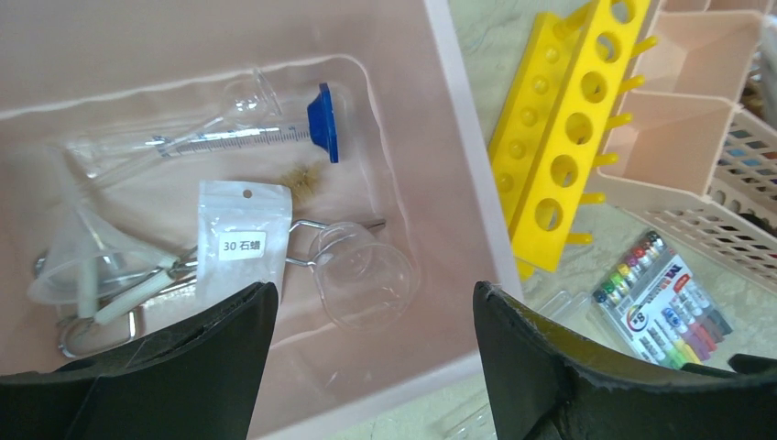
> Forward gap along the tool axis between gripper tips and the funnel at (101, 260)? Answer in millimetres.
roughly 75 millimetres
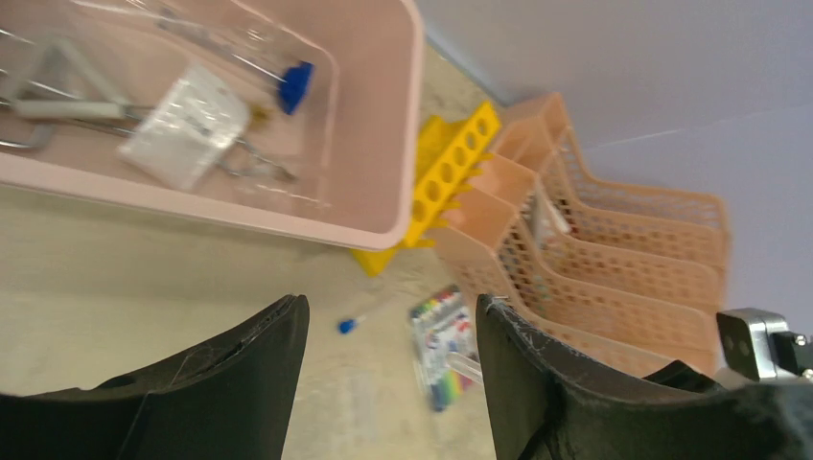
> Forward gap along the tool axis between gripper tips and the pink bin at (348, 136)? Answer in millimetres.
roughly 224 millimetres
